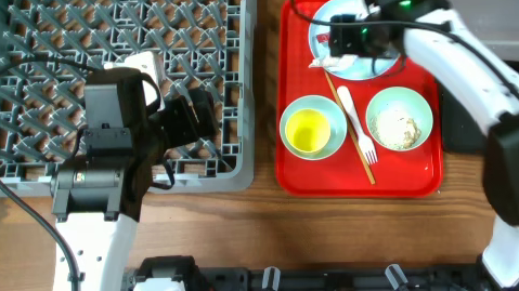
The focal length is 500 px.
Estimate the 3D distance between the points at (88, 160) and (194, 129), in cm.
17.2
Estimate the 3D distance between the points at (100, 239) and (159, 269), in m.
0.25
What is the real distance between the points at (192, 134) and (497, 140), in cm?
38.6
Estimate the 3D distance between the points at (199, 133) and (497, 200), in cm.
38.0
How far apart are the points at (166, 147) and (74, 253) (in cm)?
19.3
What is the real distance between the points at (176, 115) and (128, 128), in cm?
12.4
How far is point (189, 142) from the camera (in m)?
0.66
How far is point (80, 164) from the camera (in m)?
0.49
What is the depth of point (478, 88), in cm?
50.7
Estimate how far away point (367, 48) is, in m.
0.77
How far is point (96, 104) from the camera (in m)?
0.51
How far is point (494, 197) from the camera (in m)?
0.52
